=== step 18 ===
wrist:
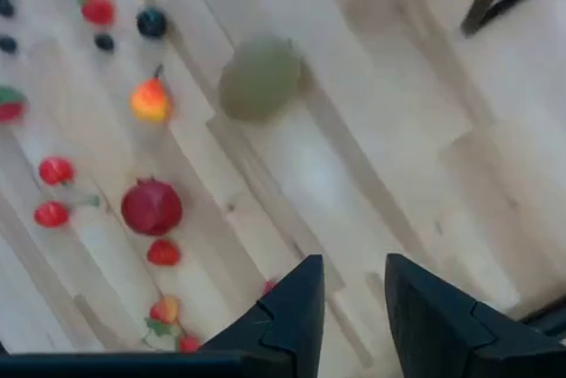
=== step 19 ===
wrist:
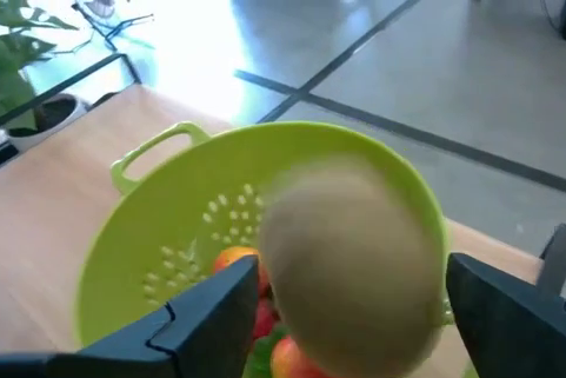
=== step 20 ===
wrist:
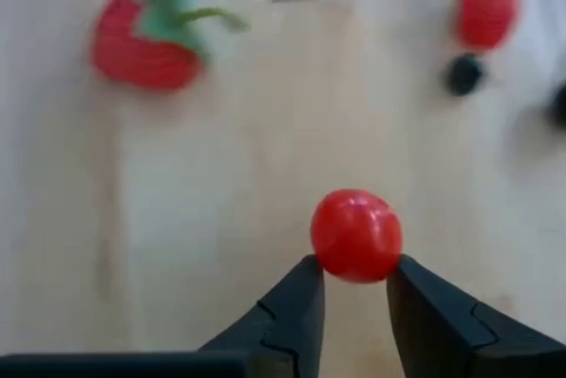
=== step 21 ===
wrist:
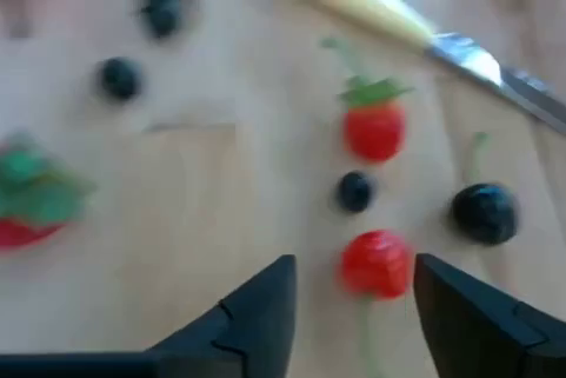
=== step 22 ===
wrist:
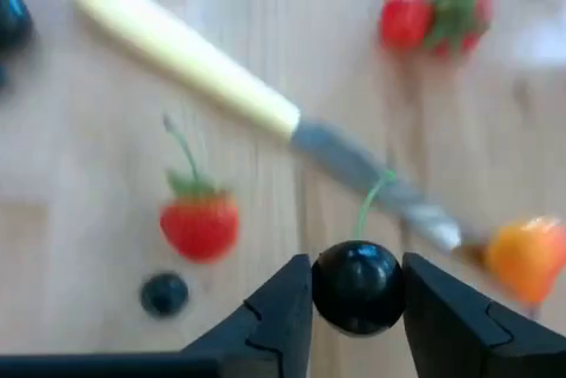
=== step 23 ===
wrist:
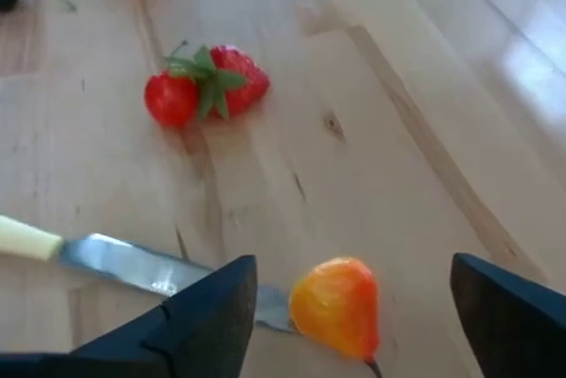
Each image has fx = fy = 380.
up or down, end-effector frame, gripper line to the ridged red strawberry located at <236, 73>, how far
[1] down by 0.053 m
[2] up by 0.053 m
2
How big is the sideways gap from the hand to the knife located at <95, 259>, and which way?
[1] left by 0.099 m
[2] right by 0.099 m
1
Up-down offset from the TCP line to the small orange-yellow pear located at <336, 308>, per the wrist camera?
down by 0.018 m
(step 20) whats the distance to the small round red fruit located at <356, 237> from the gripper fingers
0.021 m
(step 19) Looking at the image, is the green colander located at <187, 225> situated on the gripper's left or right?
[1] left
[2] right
1
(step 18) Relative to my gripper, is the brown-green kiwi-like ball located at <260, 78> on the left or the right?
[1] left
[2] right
1
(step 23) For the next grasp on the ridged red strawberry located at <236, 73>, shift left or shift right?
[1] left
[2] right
1
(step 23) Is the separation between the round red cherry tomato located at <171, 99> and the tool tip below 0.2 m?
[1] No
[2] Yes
2
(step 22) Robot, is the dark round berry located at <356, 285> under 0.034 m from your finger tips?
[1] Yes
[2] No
1
